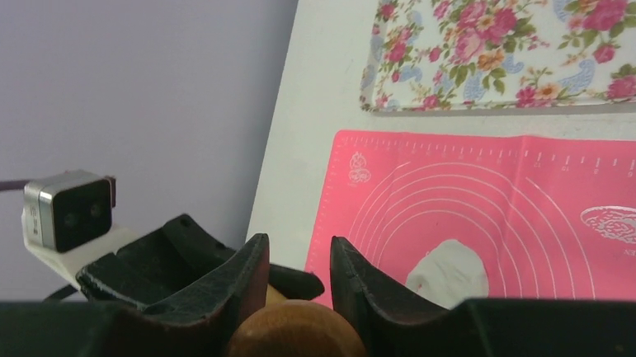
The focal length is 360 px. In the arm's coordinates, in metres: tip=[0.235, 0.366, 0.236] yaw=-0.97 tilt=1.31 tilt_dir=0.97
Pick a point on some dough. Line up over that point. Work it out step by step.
Dough: at (446, 278)
Going straight down, the gripper lands at: (534, 263)
Offset right in the picture ≈ -0.077 m
Offset up in the picture ≈ -0.009 m
Picture right, in the arm's axes = (cos(yaw), sin(yaw)) = (cos(-0.97), sin(-0.97)) = (0.565, -0.825)
Picture up, in the arm's axes = (-sin(yaw), cos(yaw)) = (0.825, 0.565)
Move = offset right * picture right + offset up * picture up = -0.077 * (0.565, -0.825) + (-0.009) * (0.825, 0.565) = (-0.051, 0.058) m
New position = tip + move = (0.235, 0.366) + (-0.051, 0.058) = (0.184, 0.424) m
Length of the move = sqrt((-0.051)^2 + 0.058^2) = 0.077 m
Lined up already (within 0.02 m)? 0.077 >= 0.02, so no
